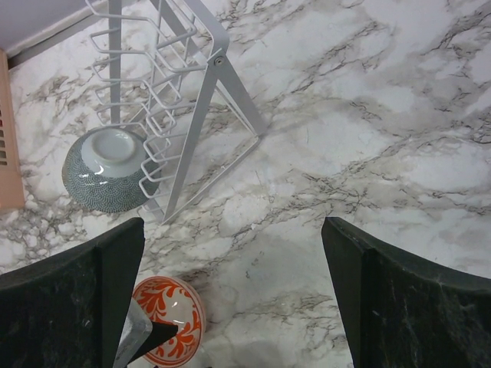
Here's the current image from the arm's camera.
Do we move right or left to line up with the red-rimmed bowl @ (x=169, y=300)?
left
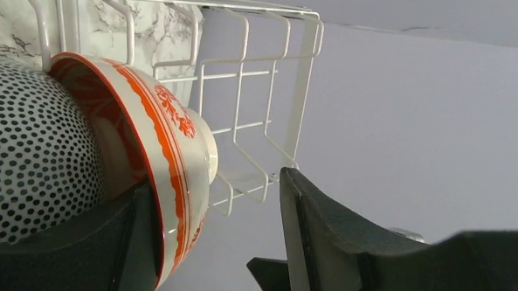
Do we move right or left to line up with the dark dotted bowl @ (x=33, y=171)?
left
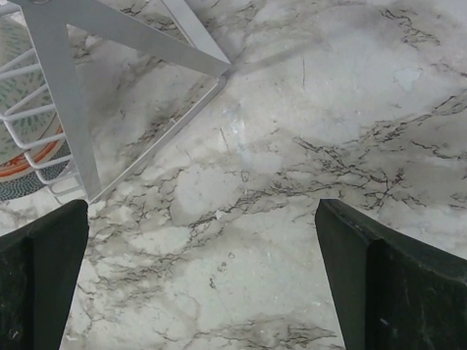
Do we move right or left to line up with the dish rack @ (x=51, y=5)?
left
